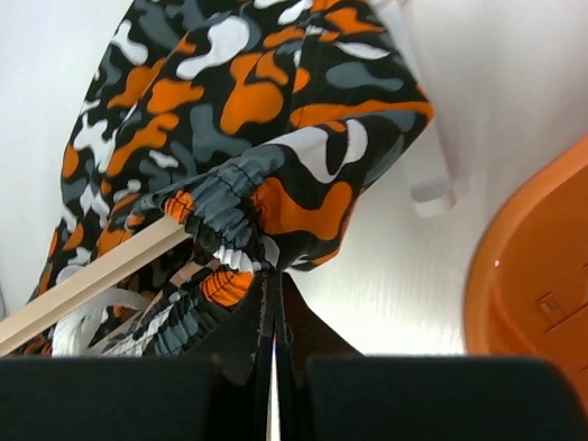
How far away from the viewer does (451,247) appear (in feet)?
1.112

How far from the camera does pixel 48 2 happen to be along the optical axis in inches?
18.39

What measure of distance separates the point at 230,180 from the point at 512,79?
27.0cm

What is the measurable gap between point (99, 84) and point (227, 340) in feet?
1.164

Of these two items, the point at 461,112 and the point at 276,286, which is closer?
the point at 276,286

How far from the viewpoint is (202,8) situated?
1.189 feet

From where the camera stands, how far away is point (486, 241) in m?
0.178

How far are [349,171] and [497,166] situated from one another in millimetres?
205

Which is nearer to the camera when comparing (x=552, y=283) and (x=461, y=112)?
(x=552, y=283)

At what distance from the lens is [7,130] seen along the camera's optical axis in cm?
49.2

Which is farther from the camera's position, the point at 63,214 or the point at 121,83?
the point at 63,214

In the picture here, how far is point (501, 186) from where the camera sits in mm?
327

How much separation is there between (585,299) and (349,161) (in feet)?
0.740

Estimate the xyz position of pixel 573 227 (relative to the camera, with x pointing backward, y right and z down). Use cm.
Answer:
(-29.6, 18.6, 0.5)

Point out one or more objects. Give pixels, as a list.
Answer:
- hanger bar (51, 308)

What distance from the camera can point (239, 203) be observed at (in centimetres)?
13.7

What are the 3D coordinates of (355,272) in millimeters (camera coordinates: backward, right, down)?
(-364, 50, 43)

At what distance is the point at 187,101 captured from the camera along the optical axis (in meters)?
0.300
